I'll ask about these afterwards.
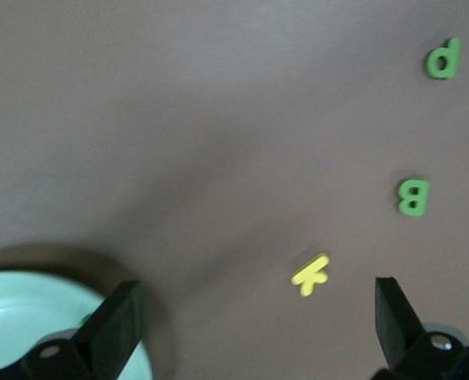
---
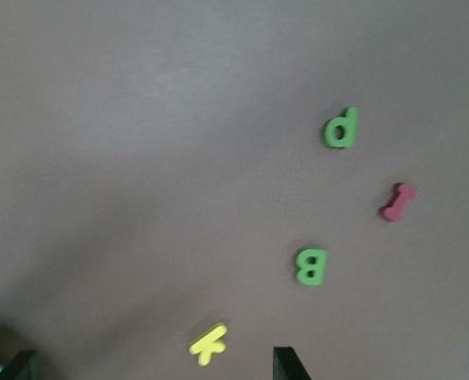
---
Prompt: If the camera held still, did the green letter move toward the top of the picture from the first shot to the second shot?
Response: No.

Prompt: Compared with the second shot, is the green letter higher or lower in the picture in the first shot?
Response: Higher.

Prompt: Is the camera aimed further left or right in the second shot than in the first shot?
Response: Right.

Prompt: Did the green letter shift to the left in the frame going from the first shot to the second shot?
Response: Yes.

